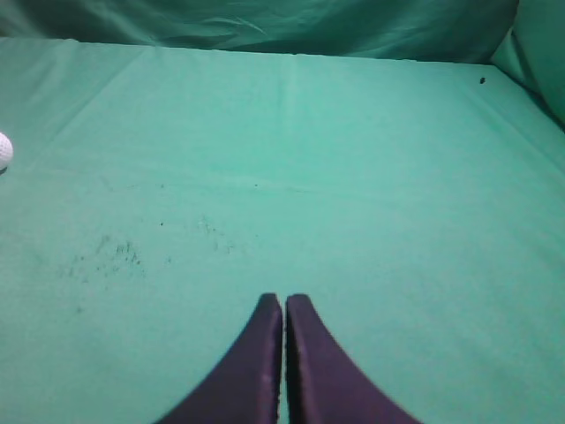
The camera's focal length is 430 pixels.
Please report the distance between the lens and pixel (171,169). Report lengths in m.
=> 0.419 m
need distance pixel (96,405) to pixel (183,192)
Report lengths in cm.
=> 19.4 cm
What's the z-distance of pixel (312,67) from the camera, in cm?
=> 63.7 cm
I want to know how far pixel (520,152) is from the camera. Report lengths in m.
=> 0.460 m
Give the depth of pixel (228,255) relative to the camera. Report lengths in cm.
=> 32.8 cm
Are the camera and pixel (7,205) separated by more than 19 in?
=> no
